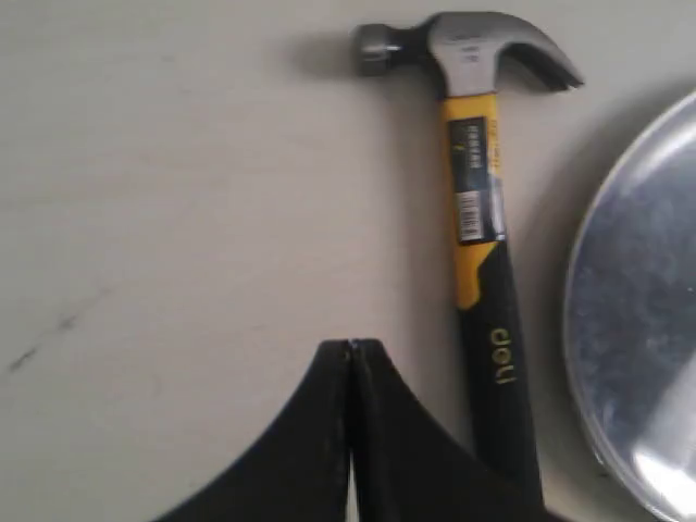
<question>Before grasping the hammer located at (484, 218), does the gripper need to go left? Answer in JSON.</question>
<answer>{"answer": false}</answer>
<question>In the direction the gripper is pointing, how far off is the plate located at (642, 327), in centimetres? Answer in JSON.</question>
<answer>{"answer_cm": 15.8}</answer>
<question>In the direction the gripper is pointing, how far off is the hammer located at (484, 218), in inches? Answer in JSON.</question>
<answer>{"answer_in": 5.6}</answer>
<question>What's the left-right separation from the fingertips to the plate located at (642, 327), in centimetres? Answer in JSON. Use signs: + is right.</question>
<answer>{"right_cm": 16.0}</answer>
